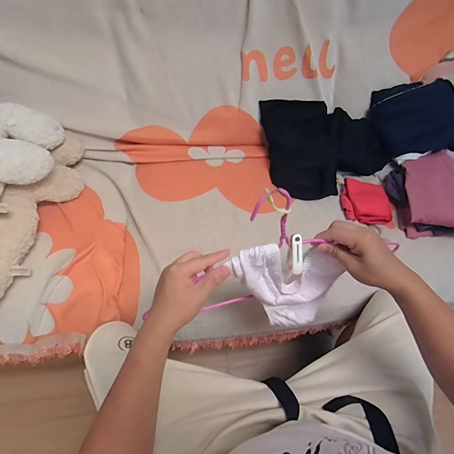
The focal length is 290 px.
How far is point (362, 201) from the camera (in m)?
0.769
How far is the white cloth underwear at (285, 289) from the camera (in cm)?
48.4
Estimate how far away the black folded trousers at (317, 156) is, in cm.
86.6
